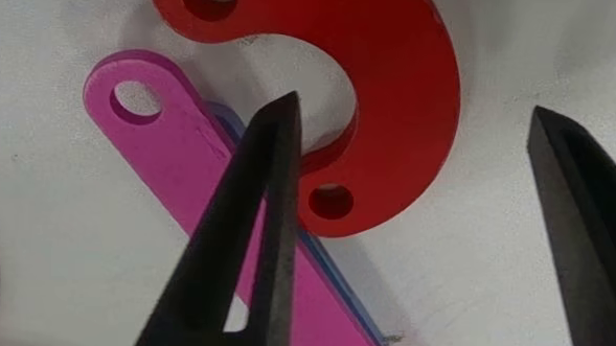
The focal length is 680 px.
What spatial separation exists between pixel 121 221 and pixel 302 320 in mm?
48

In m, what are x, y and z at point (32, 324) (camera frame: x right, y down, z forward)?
(-0.071, 0.039, 0.183)

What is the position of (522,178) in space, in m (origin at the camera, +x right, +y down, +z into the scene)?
(0.047, 0.001, 0.145)

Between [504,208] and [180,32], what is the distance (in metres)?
0.081

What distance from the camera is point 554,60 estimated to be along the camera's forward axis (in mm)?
128

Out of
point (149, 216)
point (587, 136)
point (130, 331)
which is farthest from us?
point (130, 331)

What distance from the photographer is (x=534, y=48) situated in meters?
0.127

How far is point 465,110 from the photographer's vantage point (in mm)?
136

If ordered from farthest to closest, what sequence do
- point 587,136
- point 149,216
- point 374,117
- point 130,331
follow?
point 130,331
point 149,216
point 374,117
point 587,136

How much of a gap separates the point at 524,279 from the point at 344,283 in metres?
0.044

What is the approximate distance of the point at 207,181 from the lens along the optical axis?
0.136 m

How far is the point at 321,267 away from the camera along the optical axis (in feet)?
0.526

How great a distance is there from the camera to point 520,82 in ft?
0.432

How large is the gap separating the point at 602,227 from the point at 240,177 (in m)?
0.052

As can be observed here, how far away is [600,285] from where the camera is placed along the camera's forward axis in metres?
0.083

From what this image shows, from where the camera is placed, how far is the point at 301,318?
0.521 feet

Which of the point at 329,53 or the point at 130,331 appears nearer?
the point at 329,53

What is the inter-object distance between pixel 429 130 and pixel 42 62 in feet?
0.254

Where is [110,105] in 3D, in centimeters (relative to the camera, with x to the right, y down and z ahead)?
(-3.6, -1.3, 12.8)

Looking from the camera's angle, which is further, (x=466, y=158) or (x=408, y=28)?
(x=466, y=158)

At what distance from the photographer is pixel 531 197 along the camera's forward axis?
0.148 metres

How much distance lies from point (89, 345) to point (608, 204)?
0.144 metres

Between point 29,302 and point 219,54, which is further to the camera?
point 29,302
